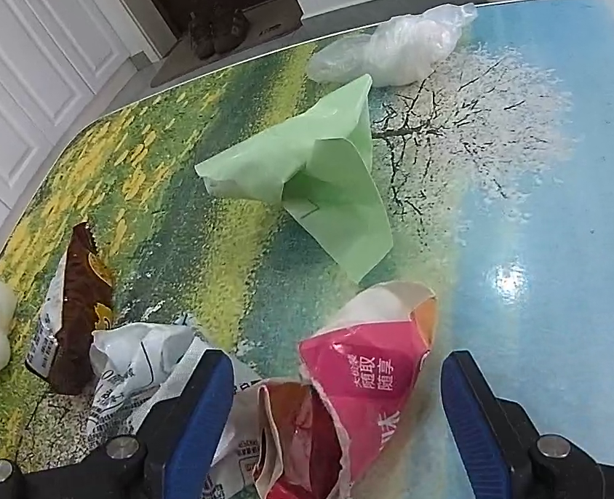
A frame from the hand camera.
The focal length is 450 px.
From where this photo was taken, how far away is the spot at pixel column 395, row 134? About 8.1 inches.
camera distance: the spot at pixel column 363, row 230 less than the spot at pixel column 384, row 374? No.
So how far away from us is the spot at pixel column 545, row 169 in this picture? About 6.2 inches.
